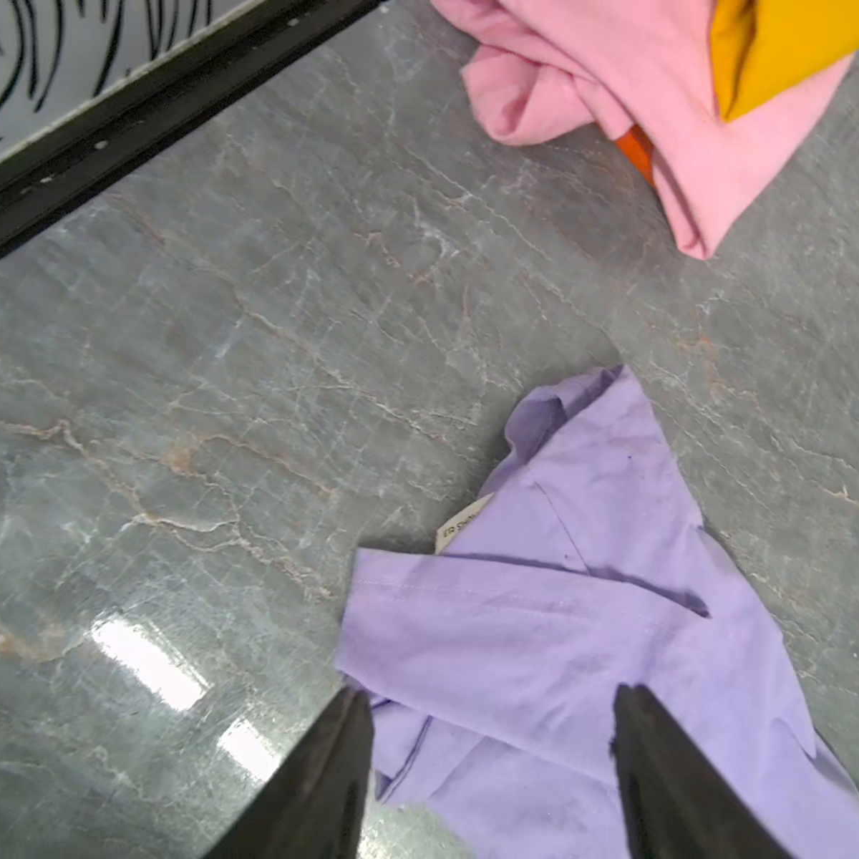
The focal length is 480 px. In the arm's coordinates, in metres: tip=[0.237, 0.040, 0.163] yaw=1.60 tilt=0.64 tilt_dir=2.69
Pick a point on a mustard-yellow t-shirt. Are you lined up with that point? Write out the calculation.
Mustard-yellow t-shirt: pixel (788, 46)
Where the gripper would land if lowered vertically: (392, 571)
Error right in the picture ≈ 0.173 m
Error up in the picture ≈ 0.236 m
Picture right, in the arm's axes = (cos(yaw), sin(yaw)) = (cos(1.60), sin(1.60)) = (-0.029, 1.000)
Picture up, in the arm's axes = (-sin(yaw), cos(yaw)) = (-1.000, -0.029)
Move = error right * picture right + error up * picture up = 0.173 * (-0.029, 1.000) + 0.236 * (-1.000, -0.029) = (-0.241, 0.166) m
Target = tip + move = (0.237, 0.040) + (-0.241, 0.166) = (-0.004, 0.206) m
Length of the move = sqrt((-0.241)^2 + 0.166^2) = 0.293 m
Lined up (within 0.02 m)? 0.293 >= 0.02, so no
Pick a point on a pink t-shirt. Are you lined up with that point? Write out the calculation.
Pink t-shirt: pixel (628, 69)
Where the gripper would land if lowered vertically: (392, 571)
Error right in the picture ≈ 0.103 m
Error up in the picture ≈ 0.230 m
Picture right, in the arm's axes = (cos(yaw), sin(yaw)) = (cos(1.60), sin(1.60)) = (-0.029, 1.000)
Picture up, in the arm's axes = (-sin(yaw), cos(yaw)) = (-1.000, -0.029)
Move = error right * picture right + error up * picture up = 0.103 * (-0.029, 1.000) + 0.230 * (-1.000, -0.029) = (-0.233, 0.096) m
Target = tip + move = (0.237, 0.040) + (-0.233, 0.096) = (0.004, 0.136) m
Length of the move = sqrt((-0.233)^2 + 0.096^2) = 0.252 m
Lined up (within 0.02 m)? 0.252 >= 0.02, so no
